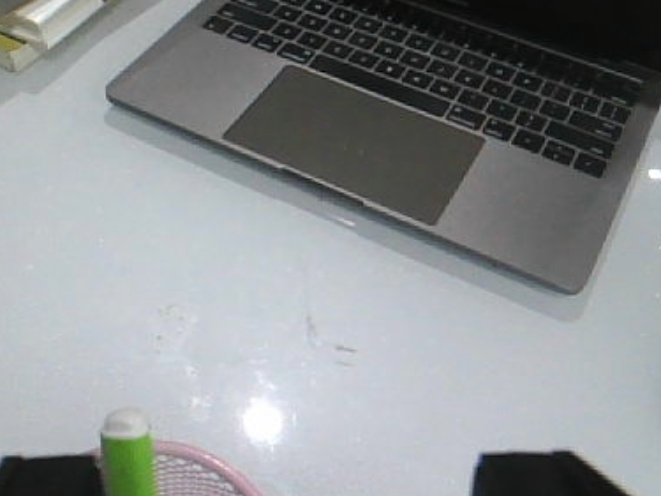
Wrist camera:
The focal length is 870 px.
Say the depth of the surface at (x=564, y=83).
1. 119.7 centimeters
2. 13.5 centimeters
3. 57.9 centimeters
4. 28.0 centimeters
3. 57.9 centimeters
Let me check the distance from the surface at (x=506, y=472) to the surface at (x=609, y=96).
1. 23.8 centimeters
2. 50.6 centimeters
2. 50.6 centimeters
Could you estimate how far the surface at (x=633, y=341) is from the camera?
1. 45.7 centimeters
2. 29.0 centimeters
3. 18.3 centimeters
1. 45.7 centimeters
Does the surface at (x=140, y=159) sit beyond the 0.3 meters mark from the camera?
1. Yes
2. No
1. Yes
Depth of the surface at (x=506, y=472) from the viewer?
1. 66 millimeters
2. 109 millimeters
2. 109 millimeters
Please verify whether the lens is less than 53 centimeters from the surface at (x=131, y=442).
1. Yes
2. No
1. Yes
